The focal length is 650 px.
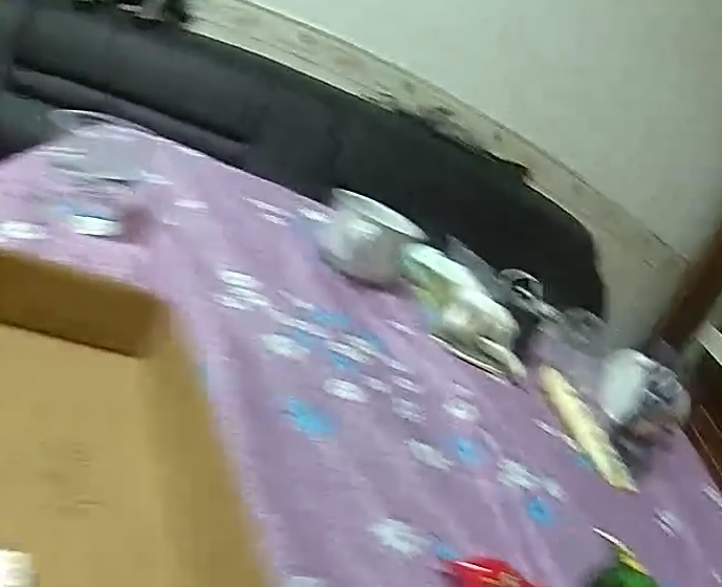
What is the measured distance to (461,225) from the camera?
1.693 m

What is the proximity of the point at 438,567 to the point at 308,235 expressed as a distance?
42.4 centimetres

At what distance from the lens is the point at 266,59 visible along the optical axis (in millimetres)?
1650

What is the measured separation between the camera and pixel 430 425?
0.432 meters

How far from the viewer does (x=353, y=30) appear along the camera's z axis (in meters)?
1.712

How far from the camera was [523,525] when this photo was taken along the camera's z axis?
38.8 cm

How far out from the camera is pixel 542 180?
1.909m

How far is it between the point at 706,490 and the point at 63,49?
1544mm

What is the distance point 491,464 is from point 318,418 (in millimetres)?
139

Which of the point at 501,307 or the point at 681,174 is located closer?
the point at 501,307

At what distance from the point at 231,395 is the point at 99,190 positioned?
0.217 meters

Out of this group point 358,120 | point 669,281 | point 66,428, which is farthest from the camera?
point 669,281

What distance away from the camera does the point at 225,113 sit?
1.504 metres

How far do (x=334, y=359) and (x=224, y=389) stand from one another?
0.131 m

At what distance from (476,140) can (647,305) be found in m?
0.808

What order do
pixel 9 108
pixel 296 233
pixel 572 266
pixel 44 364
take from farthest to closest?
pixel 572 266 > pixel 9 108 > pixel 296 233 > pixel 44 364

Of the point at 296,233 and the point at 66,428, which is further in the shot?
the point at 296,233

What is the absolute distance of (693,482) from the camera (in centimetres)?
69.1

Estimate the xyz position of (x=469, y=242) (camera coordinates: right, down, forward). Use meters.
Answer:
(0.290, -0.141, 1.700)

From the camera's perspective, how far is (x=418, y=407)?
1.464 feet

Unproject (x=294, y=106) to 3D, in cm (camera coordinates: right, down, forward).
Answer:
(-13.9, -46.3, 155.3)

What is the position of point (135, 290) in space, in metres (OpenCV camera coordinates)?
(-0.110, -0.003, 0.306)
